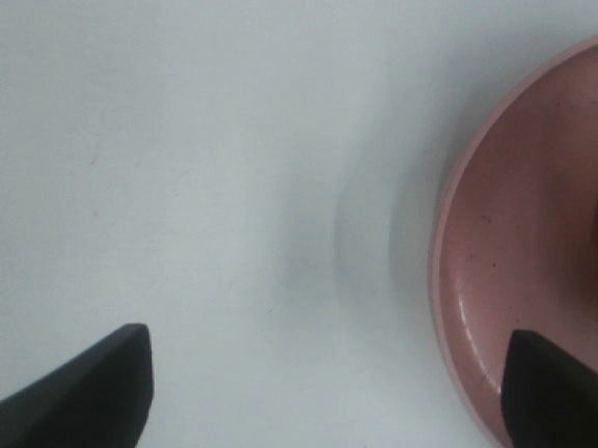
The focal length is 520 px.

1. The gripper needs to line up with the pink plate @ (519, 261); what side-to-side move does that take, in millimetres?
It comes to 84 millimeters right.
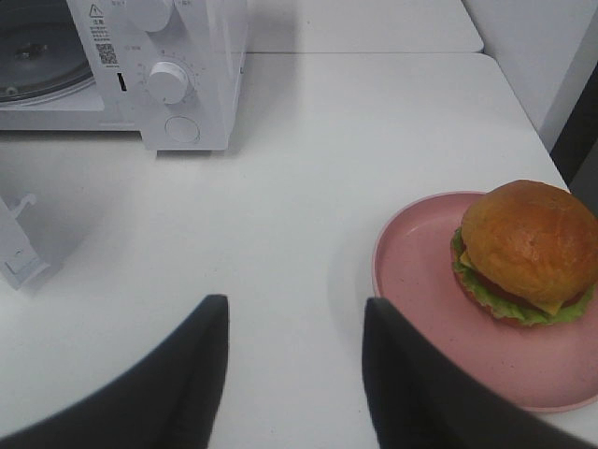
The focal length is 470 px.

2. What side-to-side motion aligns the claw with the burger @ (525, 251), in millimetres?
Just about 166 millimeters right.
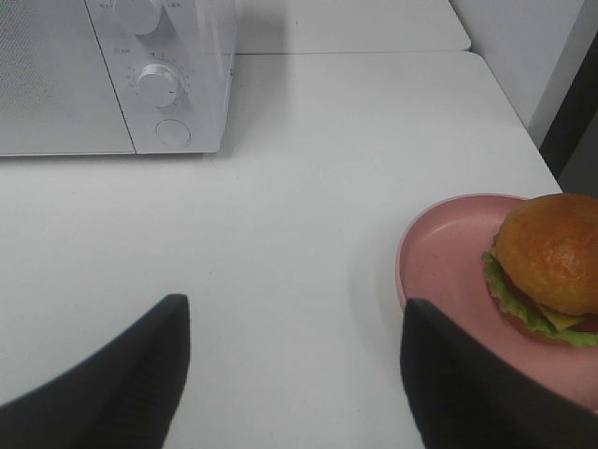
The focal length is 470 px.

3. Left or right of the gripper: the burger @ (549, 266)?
It's right for the burger @ (549, 266).
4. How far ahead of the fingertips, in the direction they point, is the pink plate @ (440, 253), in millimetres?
About 288 millimeters along the axis.
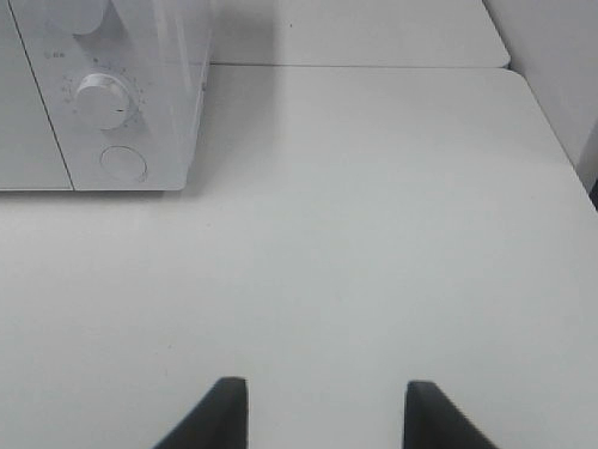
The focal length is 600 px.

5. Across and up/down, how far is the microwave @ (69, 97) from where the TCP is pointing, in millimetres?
Adjust 185 millimeters left and 30 millimeters up.
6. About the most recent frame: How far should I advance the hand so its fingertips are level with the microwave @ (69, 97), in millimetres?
Around 361 millimeters forward.
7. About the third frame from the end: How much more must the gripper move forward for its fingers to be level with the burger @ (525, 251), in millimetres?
Around 199 millimeters to go.
